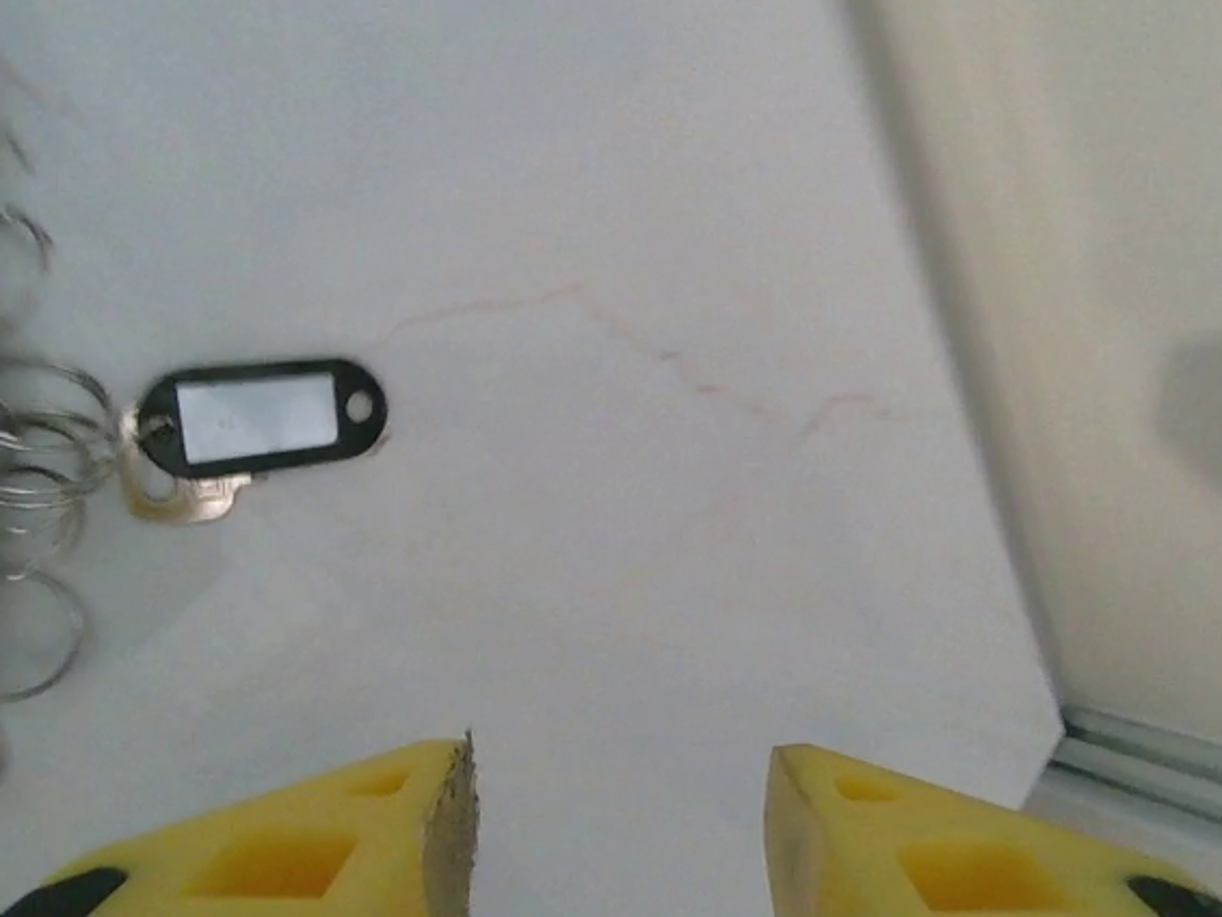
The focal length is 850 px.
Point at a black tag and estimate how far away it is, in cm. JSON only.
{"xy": [262, 416], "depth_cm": 17.0}
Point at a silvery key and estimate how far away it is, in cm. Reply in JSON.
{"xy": [176, 494], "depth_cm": 16.1}
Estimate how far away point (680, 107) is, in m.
0.230
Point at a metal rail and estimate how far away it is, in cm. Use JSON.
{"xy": [1175, 777], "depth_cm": 41.6}
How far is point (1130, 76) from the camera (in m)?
0.257
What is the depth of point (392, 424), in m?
0.187
